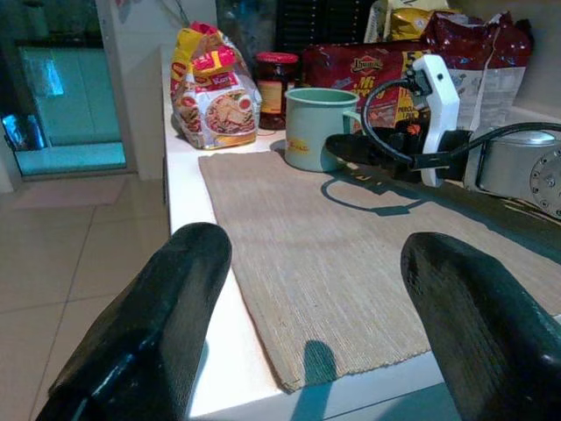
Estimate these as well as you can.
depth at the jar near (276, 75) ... 51 cm
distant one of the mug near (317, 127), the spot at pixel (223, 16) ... the spot at pixel (223, 16)
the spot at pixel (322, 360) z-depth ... 19 cm
